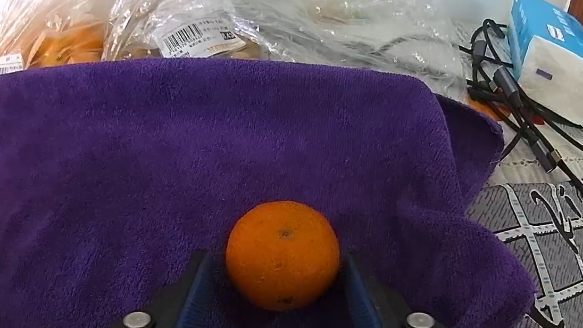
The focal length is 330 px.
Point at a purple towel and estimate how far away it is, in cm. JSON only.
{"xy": [92, 175], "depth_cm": 16.0}
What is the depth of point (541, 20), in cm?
19.0
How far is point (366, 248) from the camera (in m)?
0.132
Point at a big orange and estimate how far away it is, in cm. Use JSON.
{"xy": [282, 254], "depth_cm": 10.2}
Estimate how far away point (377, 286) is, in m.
0.089
